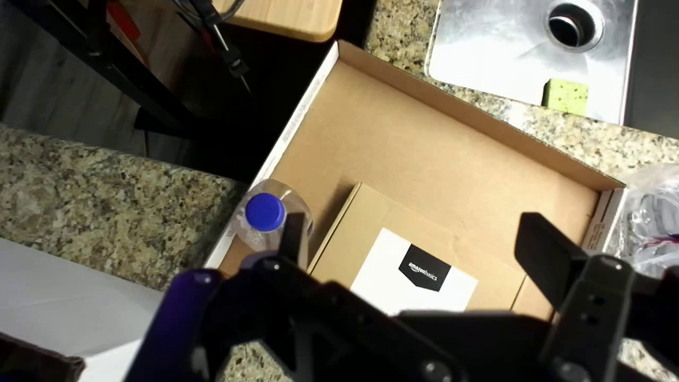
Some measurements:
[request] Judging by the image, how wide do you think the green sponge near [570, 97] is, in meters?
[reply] 0.060 meters
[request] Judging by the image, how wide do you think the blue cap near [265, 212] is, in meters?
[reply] 0.031 meters
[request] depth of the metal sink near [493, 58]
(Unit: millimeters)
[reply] 538 millimeters
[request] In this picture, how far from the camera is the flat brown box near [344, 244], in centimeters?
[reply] 45.3 centimeters
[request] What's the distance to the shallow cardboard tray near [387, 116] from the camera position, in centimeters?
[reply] 51.2 centimeters
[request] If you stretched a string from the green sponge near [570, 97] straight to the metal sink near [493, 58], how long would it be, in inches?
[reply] 4.6 inches
